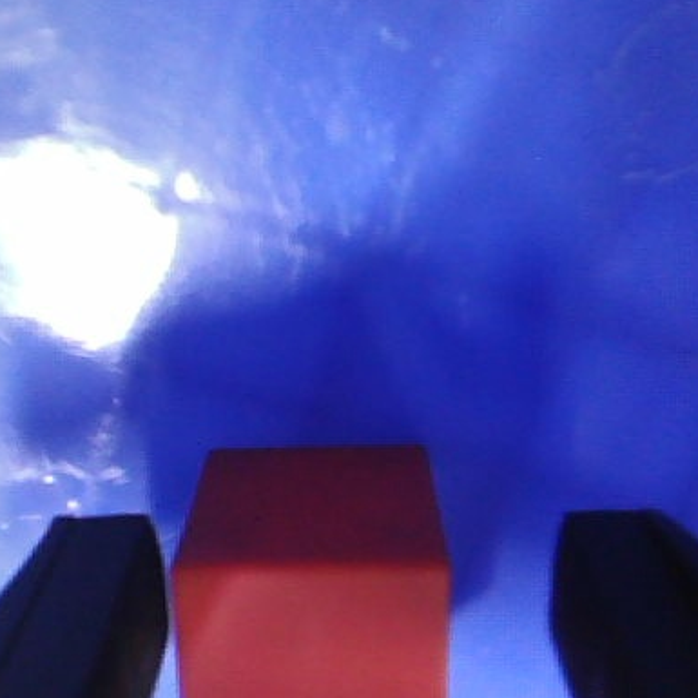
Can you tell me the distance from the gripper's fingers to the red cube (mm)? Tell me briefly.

11 millimeters, roughly.

